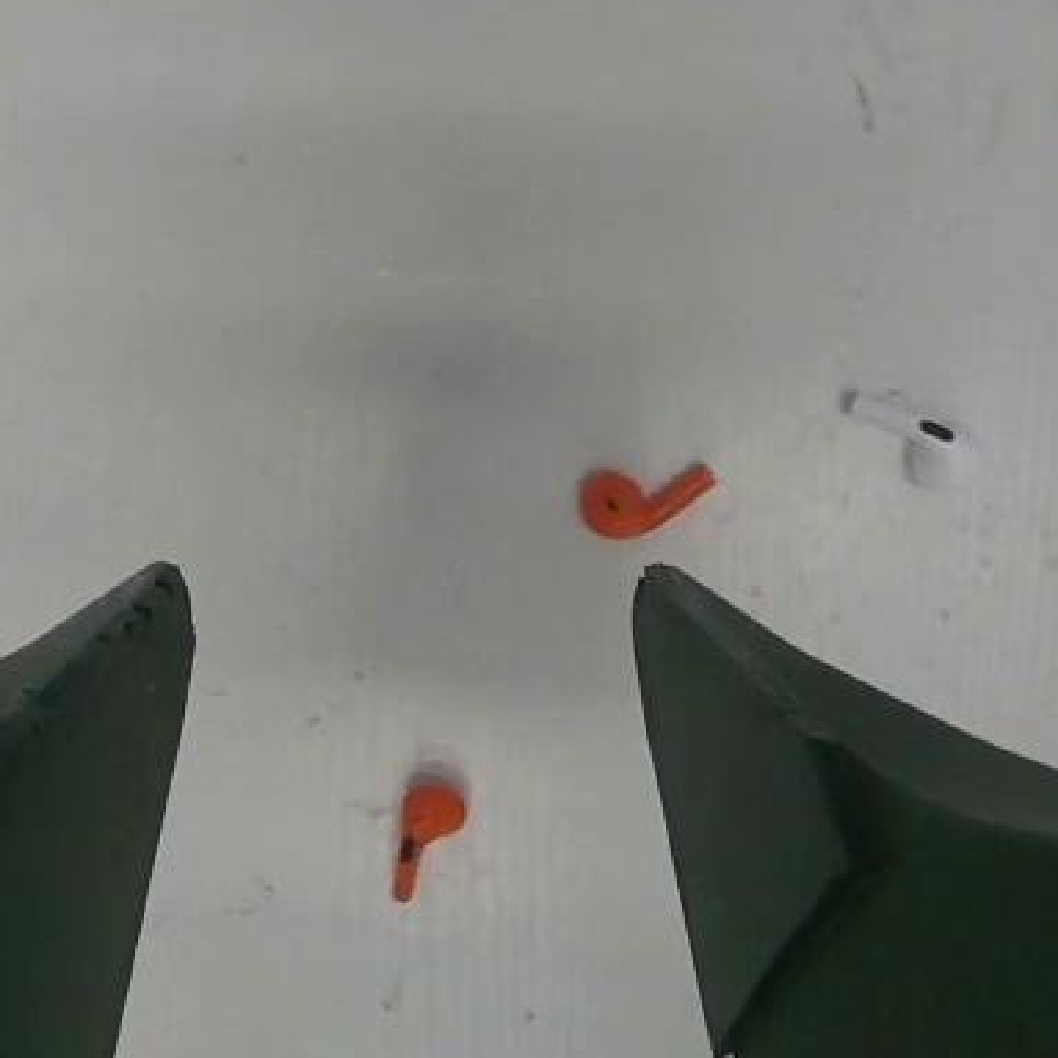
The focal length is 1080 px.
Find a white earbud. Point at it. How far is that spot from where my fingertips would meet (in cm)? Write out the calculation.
Where the fingertips would meet: at (413, 588), depth ≈ 14.9 cm
White earbud: at (937, 451), depth ≈ 25.3 cm
Forward = object depth - fingertip depth = 25.3 - 14.9 = 10.4 cm
Right of the fingertips ≈ 12.3 cm
Down from the fingertips ≈ -2.0 cm
Total distance = √(forward² + right² + down²) = √(10.4² + 12.3² + (-2.0)²) = 16.2 cm
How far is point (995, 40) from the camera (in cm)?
24.7
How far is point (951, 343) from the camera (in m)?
0.253
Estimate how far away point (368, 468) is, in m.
0.269
